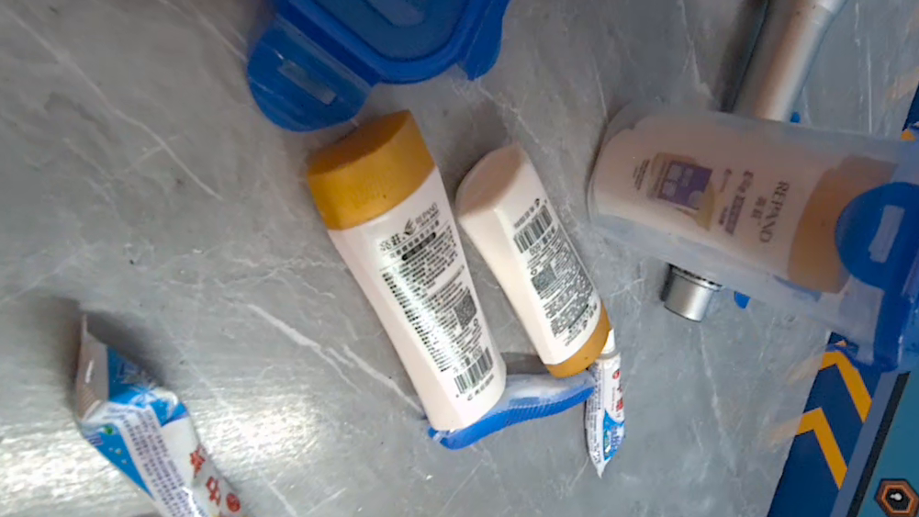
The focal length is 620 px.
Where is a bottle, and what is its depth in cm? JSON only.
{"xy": [371, 175], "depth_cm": 19.0}
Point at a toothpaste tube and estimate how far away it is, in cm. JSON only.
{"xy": [139, 428], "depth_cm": 17.4}
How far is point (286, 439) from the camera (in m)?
0.22
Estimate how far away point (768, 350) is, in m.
0.56
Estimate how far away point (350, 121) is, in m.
0.20
